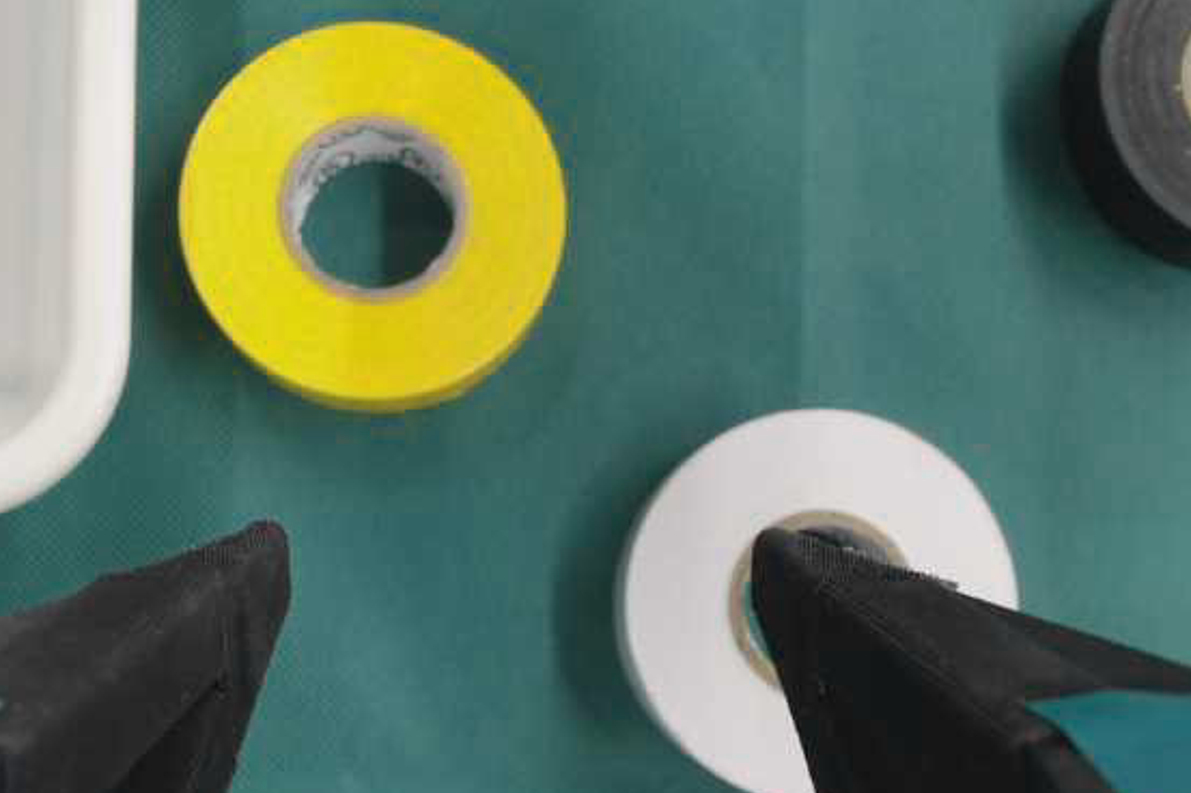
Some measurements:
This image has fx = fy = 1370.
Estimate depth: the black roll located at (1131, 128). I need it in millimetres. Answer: about 270 mm
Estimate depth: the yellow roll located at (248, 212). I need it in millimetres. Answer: about 260 mm
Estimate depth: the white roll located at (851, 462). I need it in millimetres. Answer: about 263 mm
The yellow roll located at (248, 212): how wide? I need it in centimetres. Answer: about 7.5 cm
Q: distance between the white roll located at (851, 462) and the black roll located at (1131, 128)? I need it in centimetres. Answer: about 8.9 cm
